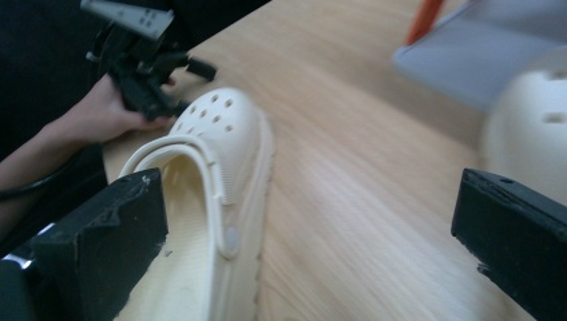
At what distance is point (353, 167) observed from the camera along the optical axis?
0.27 metres

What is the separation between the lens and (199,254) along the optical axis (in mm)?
251

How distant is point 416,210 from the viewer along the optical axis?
22.4 centimetres

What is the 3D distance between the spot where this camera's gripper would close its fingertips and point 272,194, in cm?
16.8

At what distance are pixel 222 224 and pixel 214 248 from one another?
1.6 centimetres

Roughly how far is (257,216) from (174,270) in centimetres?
8.5

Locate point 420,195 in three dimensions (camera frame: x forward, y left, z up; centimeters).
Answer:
(23.0, -10.9, -2.8)

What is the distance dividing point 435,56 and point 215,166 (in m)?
0.27

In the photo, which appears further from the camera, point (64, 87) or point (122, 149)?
point (64, 87)

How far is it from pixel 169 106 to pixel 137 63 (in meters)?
0.07

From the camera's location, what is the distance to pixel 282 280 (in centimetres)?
22.4

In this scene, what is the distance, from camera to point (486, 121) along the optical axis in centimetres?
25.2

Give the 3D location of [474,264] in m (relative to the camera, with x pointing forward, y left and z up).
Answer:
(0.190, -0.126, -0.069)

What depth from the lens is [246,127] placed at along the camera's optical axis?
0.26 meters

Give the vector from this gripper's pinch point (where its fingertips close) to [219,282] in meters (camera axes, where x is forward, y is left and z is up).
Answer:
(0.074, 0.049, -0.073)

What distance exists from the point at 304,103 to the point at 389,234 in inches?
7.19

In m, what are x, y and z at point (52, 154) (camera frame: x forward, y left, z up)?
(0.370, 0.295, 0.007)

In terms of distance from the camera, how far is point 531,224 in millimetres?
63

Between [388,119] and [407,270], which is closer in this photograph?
[407,270]

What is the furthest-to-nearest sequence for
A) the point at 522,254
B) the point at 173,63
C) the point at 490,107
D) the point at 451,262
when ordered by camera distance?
the point at 173,63
the point at 490,107
the point at 451,262
the point at 522,254

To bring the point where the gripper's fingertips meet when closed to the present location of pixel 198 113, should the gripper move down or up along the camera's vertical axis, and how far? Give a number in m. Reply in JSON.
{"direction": "up", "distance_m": 0.052}

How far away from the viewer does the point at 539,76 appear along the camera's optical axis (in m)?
0.18

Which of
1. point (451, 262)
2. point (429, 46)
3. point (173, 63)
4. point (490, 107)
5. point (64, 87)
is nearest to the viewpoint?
point (451, 262)

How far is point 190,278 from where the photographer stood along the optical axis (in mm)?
241

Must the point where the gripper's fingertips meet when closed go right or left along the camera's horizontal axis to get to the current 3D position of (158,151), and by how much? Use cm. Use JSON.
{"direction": "left", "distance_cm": 9.7}

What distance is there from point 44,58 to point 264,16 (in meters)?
0.73
